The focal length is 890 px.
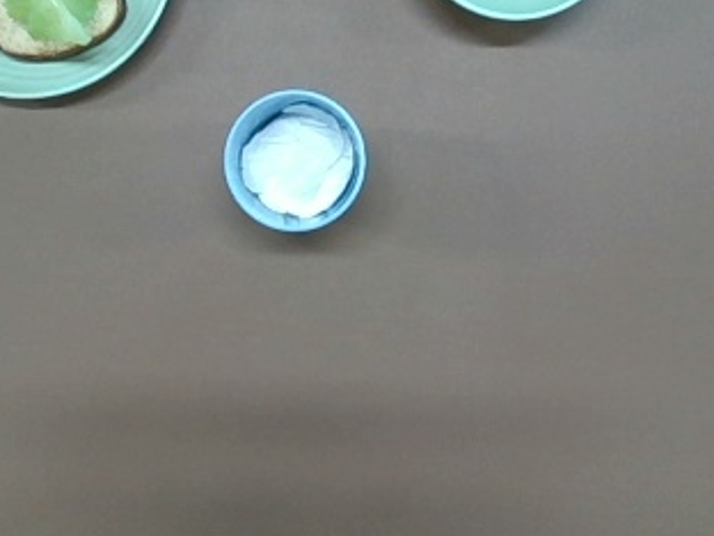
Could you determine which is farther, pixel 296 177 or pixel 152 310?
pixel 152 310

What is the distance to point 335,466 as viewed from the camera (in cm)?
61.2

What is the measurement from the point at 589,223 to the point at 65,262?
0.356 m

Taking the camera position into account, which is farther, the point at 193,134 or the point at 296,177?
the point at 193,134

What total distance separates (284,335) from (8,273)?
19.4 centimetres

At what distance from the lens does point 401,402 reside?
609 mm

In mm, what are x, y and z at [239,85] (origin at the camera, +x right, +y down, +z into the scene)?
(-79, -122, 592)

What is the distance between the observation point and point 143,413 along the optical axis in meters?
0.609

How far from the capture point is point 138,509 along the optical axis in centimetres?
61.4

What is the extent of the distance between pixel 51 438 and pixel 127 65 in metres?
0.261

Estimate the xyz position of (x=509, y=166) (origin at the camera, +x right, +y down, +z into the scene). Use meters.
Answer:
(0.102, -0.068, 0.597)

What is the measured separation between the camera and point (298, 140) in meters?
0.551

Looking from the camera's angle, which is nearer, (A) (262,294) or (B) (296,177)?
(B) (296,177)

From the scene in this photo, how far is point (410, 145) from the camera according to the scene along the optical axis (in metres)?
0.596

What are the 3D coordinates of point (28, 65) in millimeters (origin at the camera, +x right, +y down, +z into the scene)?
(-218, -135, 582)

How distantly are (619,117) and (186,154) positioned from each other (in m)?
0.291

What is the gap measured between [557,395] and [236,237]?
0.243 meters

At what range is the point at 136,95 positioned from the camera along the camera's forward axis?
1.942 feet

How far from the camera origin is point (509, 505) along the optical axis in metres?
0.615

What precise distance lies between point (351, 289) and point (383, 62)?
0.503 ft

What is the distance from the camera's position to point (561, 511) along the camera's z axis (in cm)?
61.5
